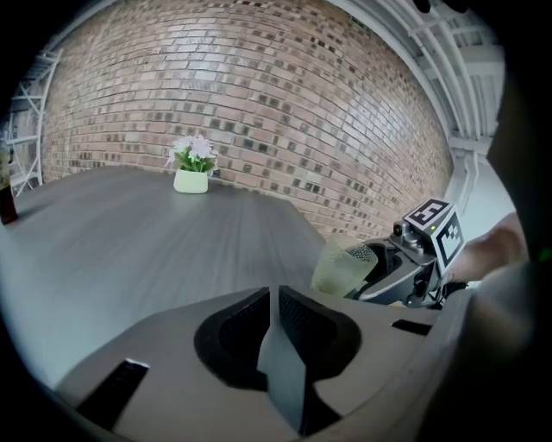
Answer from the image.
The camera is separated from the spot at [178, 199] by 34 centimeters.
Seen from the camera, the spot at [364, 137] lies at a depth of 68 centimeters.
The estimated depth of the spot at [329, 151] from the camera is 69 centimeters.
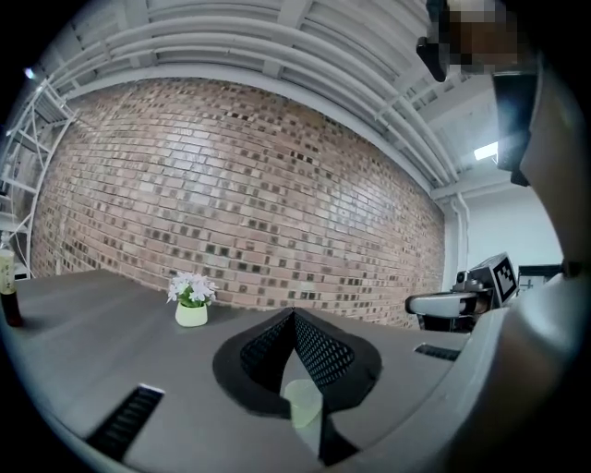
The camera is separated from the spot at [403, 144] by 134 centimeters.
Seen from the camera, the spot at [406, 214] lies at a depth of 133 centimeters.
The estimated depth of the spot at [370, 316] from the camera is 103 centimeters.
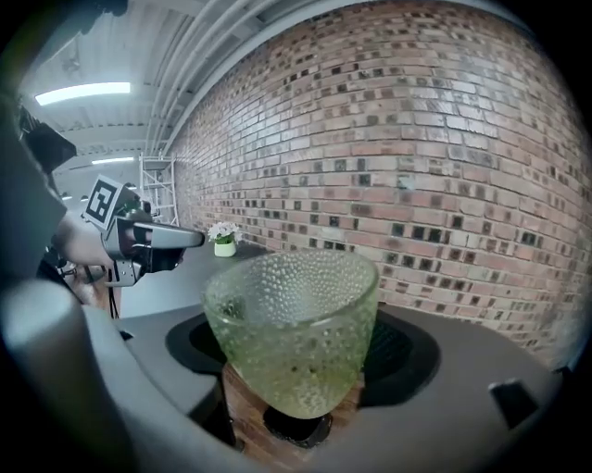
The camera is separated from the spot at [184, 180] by 164 centimeters.
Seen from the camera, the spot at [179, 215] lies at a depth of 215 centimeters.
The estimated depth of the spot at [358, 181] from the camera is 50 centimeters.
